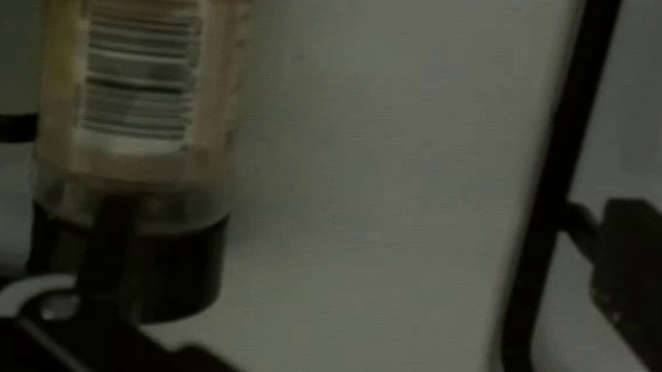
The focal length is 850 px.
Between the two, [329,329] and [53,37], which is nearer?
[53,37]

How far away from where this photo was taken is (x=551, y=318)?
0.226 m

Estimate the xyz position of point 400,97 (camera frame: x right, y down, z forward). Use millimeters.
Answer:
(16, -21, 206)

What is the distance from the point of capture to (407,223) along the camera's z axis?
21.4 centimetres

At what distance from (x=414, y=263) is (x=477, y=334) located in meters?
0.024

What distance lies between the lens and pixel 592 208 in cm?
21.2

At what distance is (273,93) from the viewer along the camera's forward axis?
0.210m

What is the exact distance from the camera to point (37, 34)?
8.59 inches

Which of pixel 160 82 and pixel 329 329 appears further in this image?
pixel 329 329

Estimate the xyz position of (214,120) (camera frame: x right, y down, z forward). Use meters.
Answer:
(-0.025, -0.014, 0.180)

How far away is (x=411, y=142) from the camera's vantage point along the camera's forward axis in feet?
0.683

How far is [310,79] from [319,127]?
0.48 inches

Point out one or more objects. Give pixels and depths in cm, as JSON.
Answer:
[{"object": "labelled jar", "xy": [151, 61], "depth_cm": 16.9}]

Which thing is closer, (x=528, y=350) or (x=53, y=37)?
(x=53, y=37)

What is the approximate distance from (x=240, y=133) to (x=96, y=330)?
0.110m

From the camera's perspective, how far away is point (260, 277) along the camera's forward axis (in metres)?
0.225

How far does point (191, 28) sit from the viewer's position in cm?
17.0

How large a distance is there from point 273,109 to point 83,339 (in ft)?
0.369
